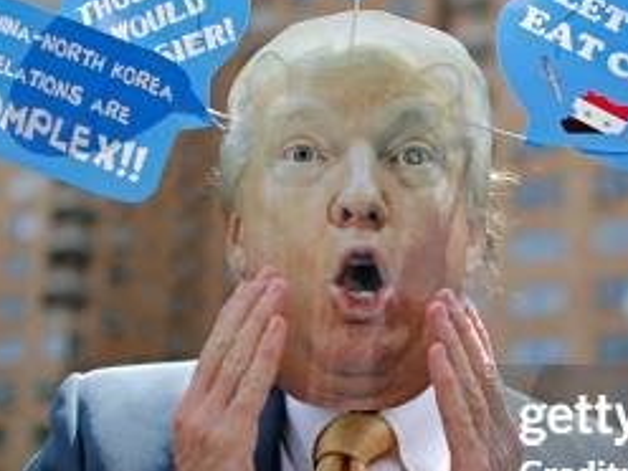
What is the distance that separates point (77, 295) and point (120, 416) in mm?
62723

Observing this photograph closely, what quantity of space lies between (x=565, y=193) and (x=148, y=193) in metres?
48.8

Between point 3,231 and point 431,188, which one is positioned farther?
point 3,231

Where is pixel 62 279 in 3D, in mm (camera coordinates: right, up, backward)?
(-14426, -2566, -62930)

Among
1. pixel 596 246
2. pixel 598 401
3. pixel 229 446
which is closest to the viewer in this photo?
pixel 229 446

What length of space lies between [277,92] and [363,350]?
0.37m

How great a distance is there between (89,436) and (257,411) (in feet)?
1.30

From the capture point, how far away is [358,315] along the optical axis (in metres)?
1.38

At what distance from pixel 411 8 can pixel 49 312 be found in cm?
2759

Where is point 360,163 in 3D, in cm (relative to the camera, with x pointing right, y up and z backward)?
(6, 9, -140)

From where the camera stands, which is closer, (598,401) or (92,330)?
(598,401)

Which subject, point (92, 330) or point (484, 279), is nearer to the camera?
point (484, 279)

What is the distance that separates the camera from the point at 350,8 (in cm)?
163

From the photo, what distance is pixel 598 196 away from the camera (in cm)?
4833

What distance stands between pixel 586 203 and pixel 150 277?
27702 mm

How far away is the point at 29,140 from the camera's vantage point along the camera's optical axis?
1.64 m

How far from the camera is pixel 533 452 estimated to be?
147cm

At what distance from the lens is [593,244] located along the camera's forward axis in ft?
156

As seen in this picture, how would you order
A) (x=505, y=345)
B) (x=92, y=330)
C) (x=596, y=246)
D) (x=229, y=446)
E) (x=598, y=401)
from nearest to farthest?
(x=229, y=446), (x=598, y=401), (x=505, y=345), (x=596, y=246), (x=92, y=330)

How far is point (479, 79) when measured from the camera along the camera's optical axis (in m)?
1.54

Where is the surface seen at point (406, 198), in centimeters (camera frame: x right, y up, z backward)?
(12, 5, -140)

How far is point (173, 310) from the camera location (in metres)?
66.8

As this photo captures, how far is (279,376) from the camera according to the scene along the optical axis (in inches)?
57.7
